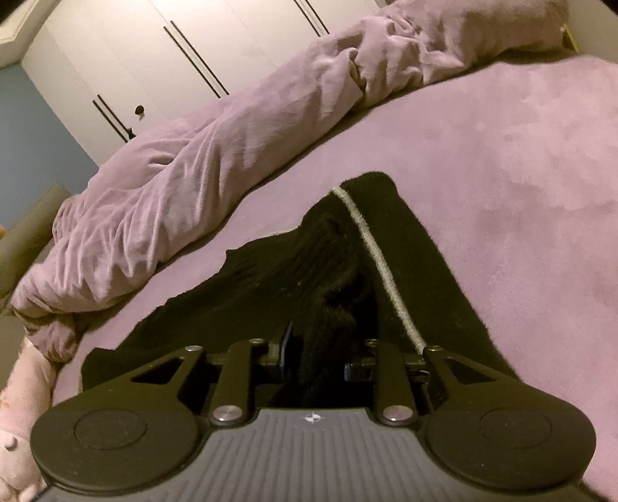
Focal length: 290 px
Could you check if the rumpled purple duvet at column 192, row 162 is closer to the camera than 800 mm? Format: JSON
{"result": true}
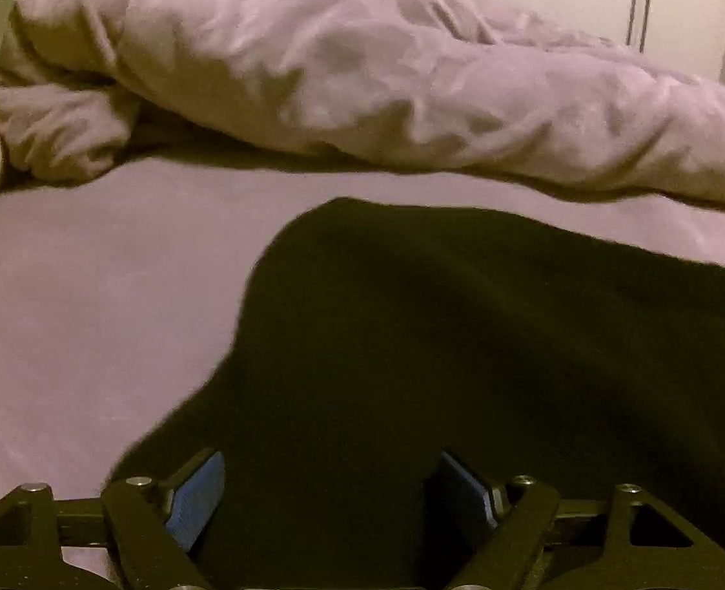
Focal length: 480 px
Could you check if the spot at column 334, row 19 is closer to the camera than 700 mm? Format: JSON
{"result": true}
